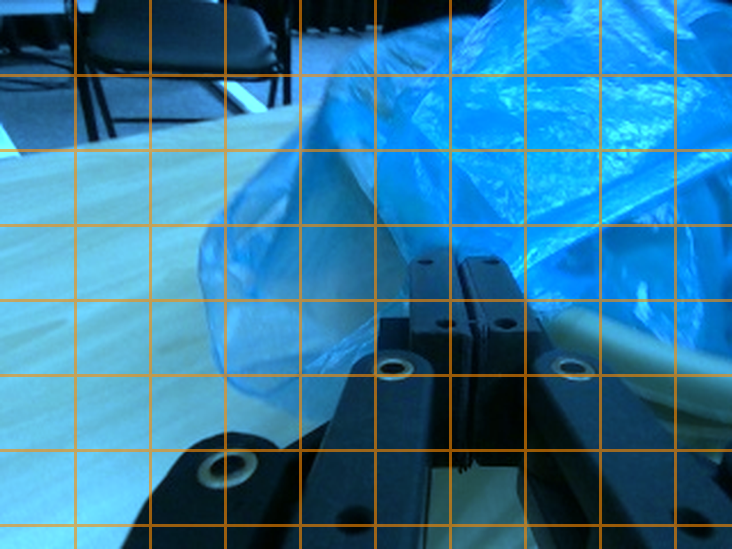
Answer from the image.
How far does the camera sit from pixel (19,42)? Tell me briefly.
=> Around 179.9 cm.
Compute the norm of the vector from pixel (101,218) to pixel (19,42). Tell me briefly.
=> Straight line: 186.8 cm.
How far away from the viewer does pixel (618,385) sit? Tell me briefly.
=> It's 6.6 cm away.
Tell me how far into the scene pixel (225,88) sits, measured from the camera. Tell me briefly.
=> It's roughly 180.8 cm from the lens.
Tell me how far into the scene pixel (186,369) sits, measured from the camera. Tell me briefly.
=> Depth: 31.1 cm.
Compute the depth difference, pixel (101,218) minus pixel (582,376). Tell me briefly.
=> 32.9 cm farther.
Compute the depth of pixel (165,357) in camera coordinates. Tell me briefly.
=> Estimated at 31.6 cm.
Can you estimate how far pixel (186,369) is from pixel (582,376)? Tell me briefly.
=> Around 28.2 cm.
